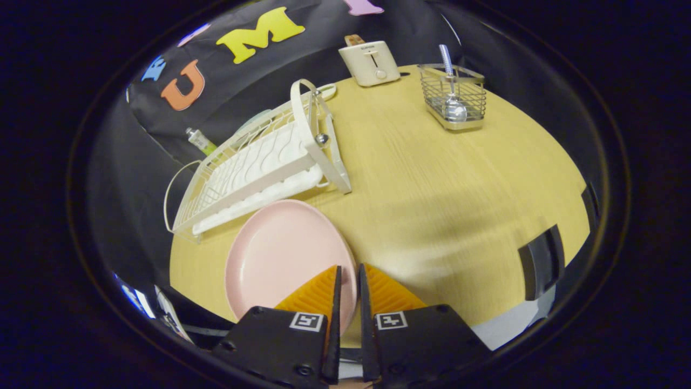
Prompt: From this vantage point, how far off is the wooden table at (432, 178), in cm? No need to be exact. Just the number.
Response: 17

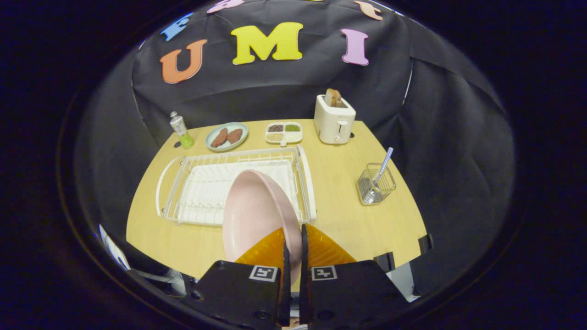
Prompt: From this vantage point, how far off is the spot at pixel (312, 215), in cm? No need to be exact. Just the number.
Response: 29

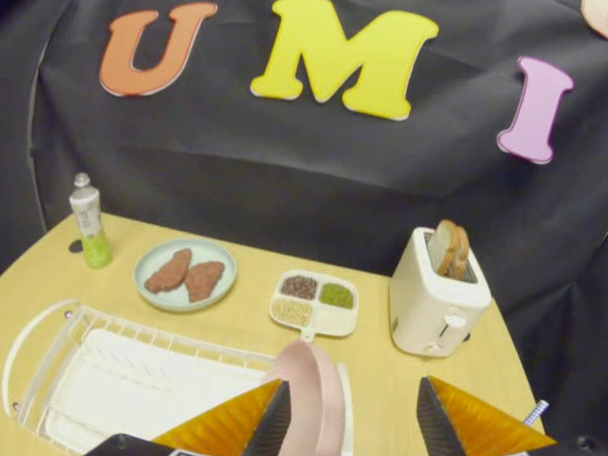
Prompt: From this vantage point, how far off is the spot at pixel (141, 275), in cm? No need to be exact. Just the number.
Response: 56

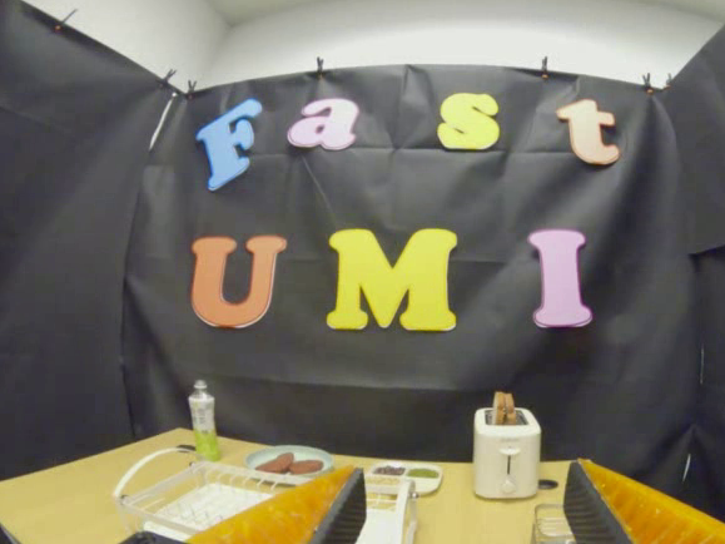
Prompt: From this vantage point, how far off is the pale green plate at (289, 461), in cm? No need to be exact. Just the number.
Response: 81

